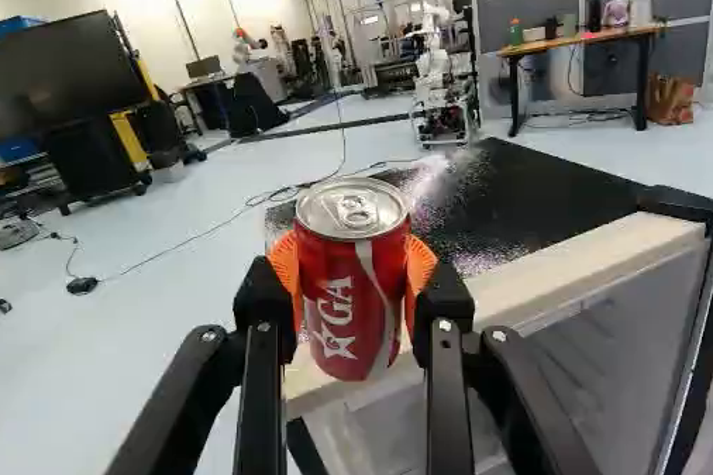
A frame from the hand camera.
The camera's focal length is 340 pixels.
Is the large black screen at (x=45, y=86) farther from the camera than the brown bag at (x=670, y=100), or is it the other way around?
(A) the brown bag
(B) the large black screen
B
Can you tell how far the wooden-topped desk at (x=577, y=42) is from the camera?
(A) 5.15 meters
(B) 2.43 meters
B
How big is the brown bag at (x=670, y=100) along its longest side?
(A) 0.36 meters
(B) 0.23 meters
(C) 0.15 meters
A
